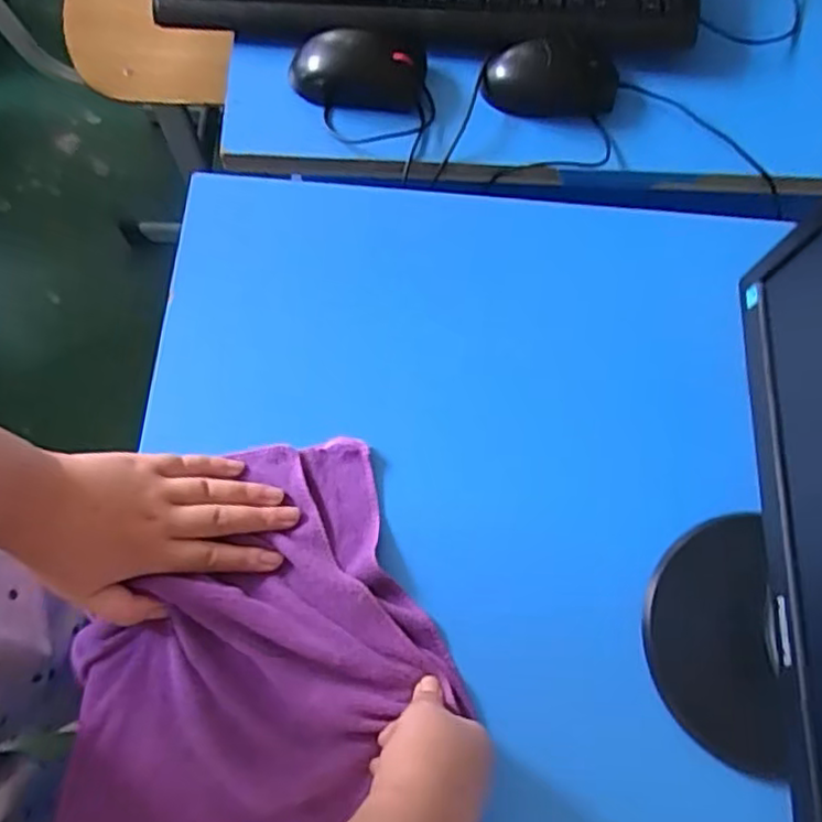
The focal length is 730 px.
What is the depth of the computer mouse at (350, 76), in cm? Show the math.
Edges: (291, 64), (426, 75)
Physical size ≈ 11.0 cm
Size in the image = √((426 - 291)² + (75 - 64)²) = 135 px
Depth = focal length × physical size / size in the image = 730 × 11.0 / 135 = 59.5 cm
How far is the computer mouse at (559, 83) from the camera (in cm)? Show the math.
Edges: (482, 78), (619, 78)
Physical size ≈ 11.3 cm
Size in the image = 619 - 482 = 137 px
Depth = focal length × physical size / size in the image = 730 × 11.3 / 137 = 60.2 cm
